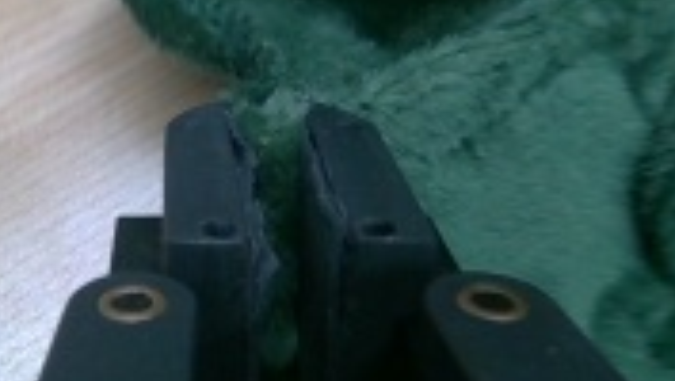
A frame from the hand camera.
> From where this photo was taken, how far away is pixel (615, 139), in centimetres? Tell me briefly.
In camera coordinates, pixel (615, 139) has a depth of 12.6 centimetres.
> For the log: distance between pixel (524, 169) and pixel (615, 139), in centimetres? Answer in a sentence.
Measured point to point, pixel (524, 169) and pixel (615, 139) are 1.6 centimetres apart.
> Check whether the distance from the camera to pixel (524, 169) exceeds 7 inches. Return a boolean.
False
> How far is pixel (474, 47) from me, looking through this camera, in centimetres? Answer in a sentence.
From where the picture was taken, pixel (474, 47) is about 12.0 centimetres away.
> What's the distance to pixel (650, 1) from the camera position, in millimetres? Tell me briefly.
The camera is separated from pixel (650, 1) by 128 millimetres.
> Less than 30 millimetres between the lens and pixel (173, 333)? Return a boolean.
False
